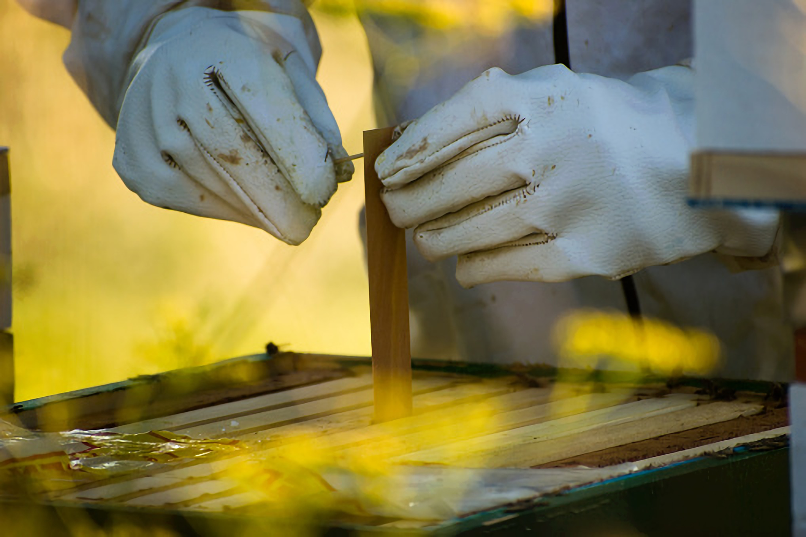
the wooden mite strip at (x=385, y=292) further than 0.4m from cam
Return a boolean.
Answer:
true
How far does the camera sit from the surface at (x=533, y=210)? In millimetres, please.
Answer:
752mm
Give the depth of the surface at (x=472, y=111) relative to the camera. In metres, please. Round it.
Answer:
0.75m
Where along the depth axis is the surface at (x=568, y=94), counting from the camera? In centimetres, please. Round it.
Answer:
74cm
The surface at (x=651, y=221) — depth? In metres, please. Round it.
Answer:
0.75m
